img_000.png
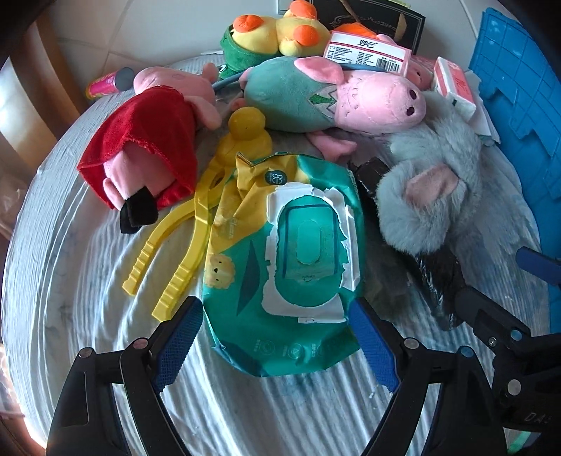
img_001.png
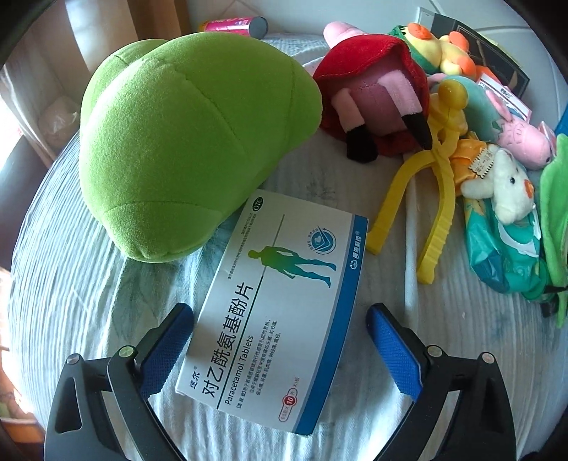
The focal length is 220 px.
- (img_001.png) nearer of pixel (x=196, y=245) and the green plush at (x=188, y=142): the green plush at (x=188, y=142)
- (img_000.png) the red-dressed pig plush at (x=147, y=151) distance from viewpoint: 130 millimeters
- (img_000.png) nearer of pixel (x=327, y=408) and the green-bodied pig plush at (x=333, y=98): pixel (x=327, y=408)
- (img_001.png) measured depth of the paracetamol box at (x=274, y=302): 97 millimeters
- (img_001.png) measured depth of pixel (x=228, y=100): 66 millimeters
